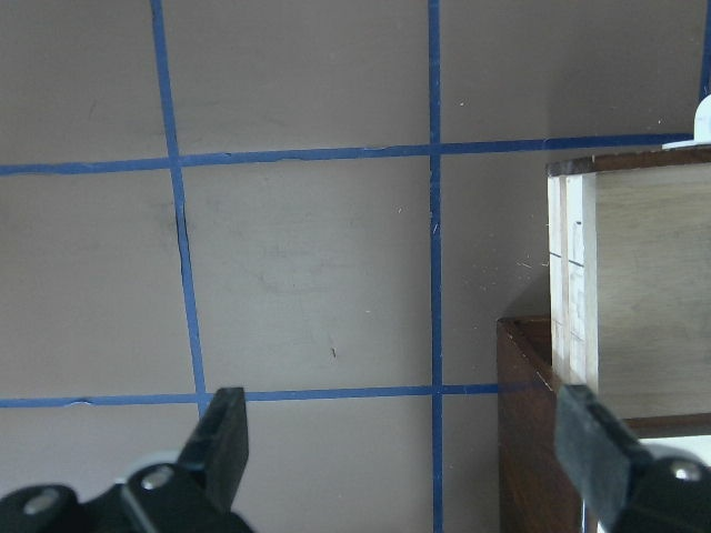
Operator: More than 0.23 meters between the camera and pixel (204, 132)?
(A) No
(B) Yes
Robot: B
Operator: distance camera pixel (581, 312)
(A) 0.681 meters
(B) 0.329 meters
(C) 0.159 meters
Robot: B
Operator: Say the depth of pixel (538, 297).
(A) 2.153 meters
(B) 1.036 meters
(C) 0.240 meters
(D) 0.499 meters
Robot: D
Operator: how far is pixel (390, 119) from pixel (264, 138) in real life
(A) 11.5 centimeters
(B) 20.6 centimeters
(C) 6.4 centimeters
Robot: A
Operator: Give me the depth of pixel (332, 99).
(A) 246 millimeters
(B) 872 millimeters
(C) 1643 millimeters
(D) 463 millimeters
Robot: D
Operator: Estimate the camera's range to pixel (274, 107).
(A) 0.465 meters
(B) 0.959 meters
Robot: A
